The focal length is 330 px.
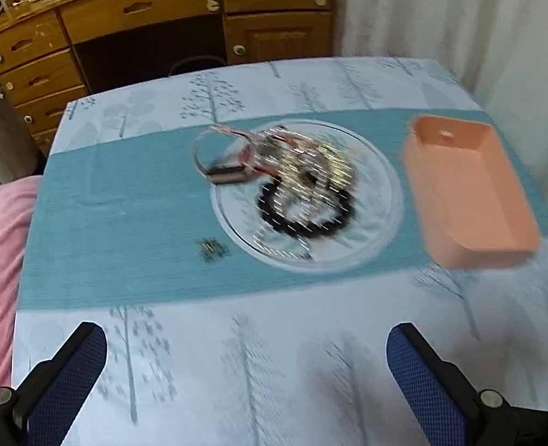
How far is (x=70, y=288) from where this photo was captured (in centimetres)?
28.7

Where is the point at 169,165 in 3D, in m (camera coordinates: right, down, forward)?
(-0.121, -0.067, 0.372)

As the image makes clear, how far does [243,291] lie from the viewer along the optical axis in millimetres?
291

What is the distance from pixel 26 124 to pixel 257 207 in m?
1.199

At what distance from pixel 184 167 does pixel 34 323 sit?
24.1 centimetres

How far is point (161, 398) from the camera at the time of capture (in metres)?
0.237

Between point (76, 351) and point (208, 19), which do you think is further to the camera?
point (208, 19)

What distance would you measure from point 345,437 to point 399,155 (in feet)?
1.023

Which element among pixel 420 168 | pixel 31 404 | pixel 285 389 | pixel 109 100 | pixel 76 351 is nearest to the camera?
pixel 31 404

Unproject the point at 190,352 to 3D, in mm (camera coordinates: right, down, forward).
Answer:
(-69, 109, 260)

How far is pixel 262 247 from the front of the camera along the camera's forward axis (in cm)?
31.6

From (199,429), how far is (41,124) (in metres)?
1.276

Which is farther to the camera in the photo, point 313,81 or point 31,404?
point 313,81

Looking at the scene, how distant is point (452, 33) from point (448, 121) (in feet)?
1.000

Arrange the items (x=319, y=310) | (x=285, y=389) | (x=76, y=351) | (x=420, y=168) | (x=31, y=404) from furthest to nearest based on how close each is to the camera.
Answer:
1. (x=420, y=168)
2. (x=319, y=310)
3. (x=285, y=389)
4. (x=76, y=351)
5. (x=31, y=404)

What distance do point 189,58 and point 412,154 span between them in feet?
3.319

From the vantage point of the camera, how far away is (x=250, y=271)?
0.302 m

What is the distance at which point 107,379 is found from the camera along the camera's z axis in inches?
9.53

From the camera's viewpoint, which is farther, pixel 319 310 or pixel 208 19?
pixel 208 19

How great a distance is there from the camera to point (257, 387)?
9.71 inches

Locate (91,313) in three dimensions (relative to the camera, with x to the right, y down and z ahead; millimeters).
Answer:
(-172, 86, 275)

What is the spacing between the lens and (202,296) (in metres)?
0.288

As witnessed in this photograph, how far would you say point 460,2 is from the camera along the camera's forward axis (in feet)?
1.424
